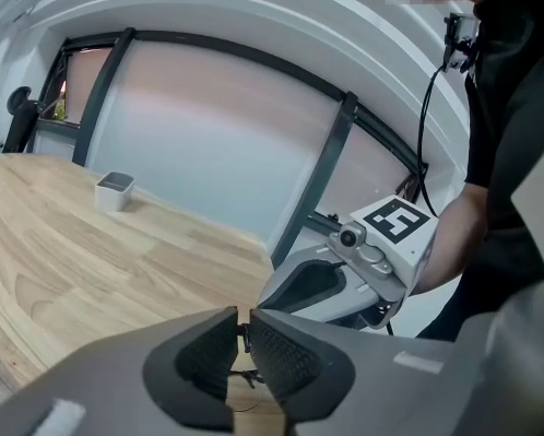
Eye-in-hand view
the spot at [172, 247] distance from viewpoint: 346 millimetres
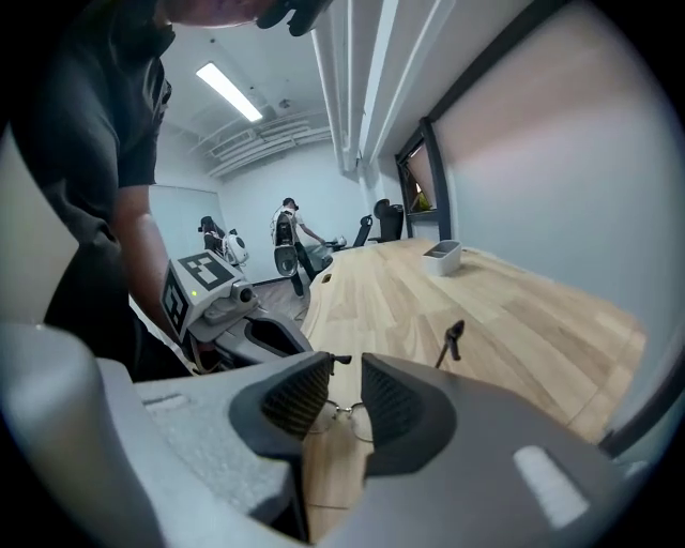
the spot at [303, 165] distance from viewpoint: 2940 millimetres
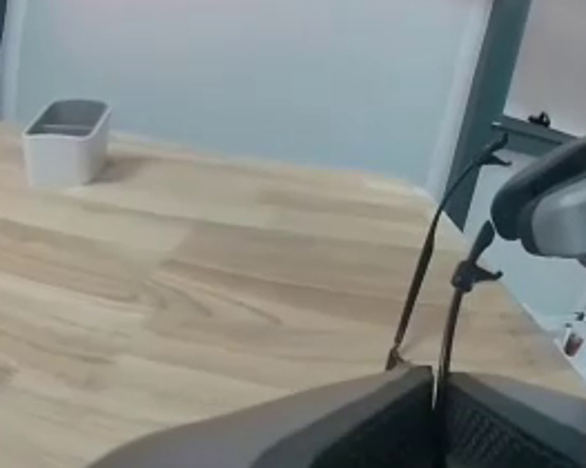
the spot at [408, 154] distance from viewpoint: 1055 millimetres
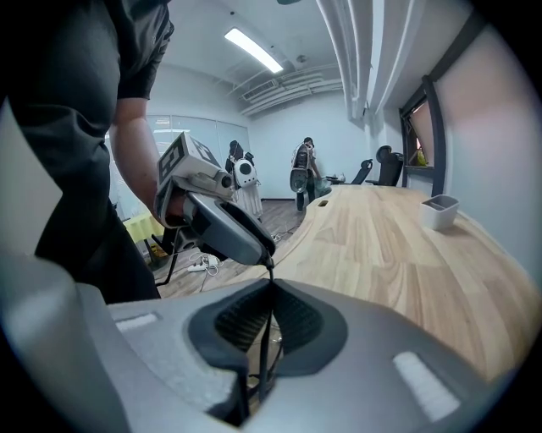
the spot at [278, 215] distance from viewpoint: 2877 millimetres
